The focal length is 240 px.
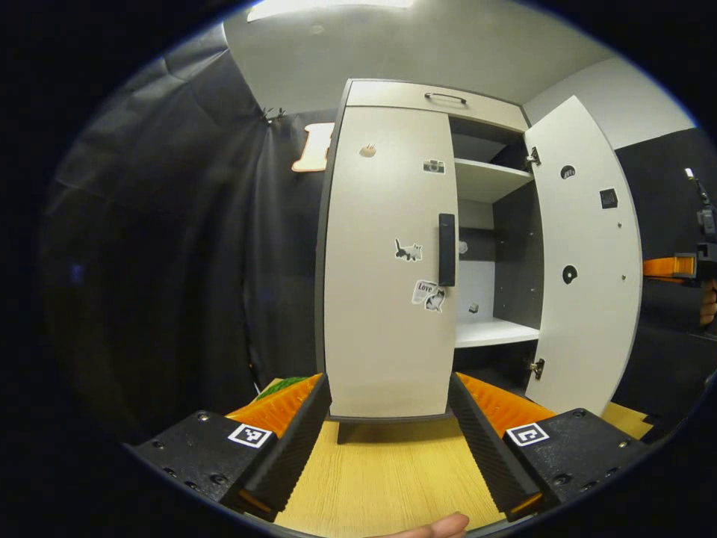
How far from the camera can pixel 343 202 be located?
0.427m

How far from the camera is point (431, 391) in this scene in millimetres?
420

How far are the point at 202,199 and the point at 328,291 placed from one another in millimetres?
520

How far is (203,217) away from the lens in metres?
0.591

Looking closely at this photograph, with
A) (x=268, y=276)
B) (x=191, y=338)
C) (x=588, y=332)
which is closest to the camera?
(x=588, y=332)

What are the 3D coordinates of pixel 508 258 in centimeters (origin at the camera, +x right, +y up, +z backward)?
(44.3, 3.9, -61.0)

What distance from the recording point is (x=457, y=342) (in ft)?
1.428

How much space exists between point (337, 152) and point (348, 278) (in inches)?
11.39

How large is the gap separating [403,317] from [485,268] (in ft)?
1.475

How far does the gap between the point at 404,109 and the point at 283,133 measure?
69.5cm

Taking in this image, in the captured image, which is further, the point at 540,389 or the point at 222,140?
the point at 222,140

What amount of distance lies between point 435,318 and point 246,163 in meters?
0.911

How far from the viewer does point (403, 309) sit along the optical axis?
419 millimetres

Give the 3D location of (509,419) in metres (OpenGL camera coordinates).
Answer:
(0.065, -0.078, -0.071)

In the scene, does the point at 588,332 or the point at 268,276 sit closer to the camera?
the point at 588,332

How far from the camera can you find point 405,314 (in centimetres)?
41.9

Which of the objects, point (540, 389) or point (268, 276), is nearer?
point (540, 389)

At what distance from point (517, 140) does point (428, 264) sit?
20.26 inches

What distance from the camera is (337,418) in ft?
1.411

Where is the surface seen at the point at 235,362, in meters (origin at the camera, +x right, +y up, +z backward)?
(-0.465, -0.381, -0.738)

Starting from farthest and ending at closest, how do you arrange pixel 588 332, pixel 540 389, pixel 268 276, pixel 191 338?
pixel 268 276 > pixel 191 338 > pixel 540 389 > pixel 588 332

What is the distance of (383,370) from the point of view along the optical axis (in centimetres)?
42.1

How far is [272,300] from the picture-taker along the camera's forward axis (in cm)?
85.7
